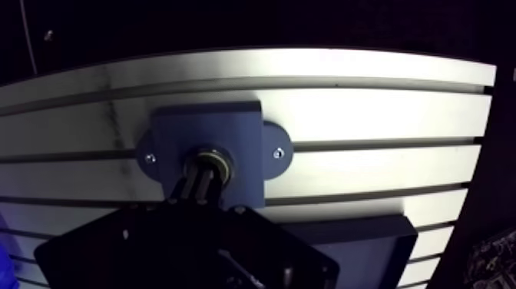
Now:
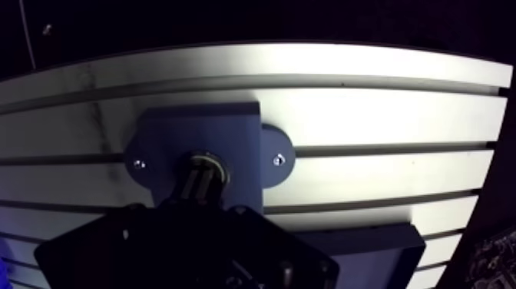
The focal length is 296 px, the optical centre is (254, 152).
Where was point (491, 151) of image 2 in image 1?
[478, 146]
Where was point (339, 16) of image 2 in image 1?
[332, 23]
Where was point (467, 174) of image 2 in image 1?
[456, 168]
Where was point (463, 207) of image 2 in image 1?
[453, 199]
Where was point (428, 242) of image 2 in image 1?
[420, 234]
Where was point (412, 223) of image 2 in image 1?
[405, 214]
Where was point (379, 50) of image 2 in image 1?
[369, 53]
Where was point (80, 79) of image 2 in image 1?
[95, 80]
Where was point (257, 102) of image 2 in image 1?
[259, 101]
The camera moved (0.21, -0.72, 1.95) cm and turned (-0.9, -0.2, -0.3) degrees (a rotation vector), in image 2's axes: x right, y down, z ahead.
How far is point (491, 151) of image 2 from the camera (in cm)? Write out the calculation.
Same point in image 1: (478, 146)
Lens distortion: too large to triangulate
Depth ≈ 20.4 cm
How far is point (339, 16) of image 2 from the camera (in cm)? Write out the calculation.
Same point in image 1: (332, 23)
Lens distortion: too large to triangulate
Depth ≈ 16.5 cm
